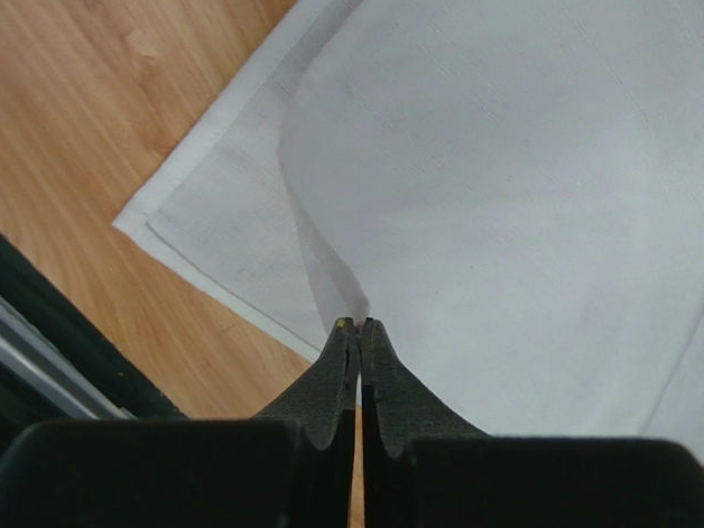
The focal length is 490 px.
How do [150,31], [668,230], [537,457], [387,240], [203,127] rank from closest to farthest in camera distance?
[537,457]
[150,31]
[203,127]
[387,240]
[668,230]

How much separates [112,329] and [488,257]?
192 mm

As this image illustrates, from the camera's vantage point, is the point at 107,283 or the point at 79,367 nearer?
the point at 107,283

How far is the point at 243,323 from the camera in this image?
249 millimetres

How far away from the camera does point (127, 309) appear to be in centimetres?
23.3

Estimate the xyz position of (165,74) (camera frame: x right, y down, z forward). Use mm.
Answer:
(-68, -69, 178)

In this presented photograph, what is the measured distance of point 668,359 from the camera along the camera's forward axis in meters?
0.329

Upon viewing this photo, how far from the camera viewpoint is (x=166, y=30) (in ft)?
0.558

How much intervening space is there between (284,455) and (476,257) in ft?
0.748

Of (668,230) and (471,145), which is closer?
(471,145)

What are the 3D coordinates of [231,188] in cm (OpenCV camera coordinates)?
(-5.1, -3.2, 20.7)

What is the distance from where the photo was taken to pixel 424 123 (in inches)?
8.05

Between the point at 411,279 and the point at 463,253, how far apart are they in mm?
29

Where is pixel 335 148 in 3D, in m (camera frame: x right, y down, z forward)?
(-0.007, -0.048, 0.204)

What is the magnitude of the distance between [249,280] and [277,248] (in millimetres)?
23

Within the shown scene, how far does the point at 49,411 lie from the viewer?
25.8cm

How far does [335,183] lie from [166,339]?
0.119 m

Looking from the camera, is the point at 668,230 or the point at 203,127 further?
the point at 668,230

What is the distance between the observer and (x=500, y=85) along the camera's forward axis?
0.200 meters

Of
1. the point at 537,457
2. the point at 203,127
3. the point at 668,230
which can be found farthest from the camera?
the point at 668,230

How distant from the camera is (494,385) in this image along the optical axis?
0.313m

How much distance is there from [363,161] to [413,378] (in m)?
0.132

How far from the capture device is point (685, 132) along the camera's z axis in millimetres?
227
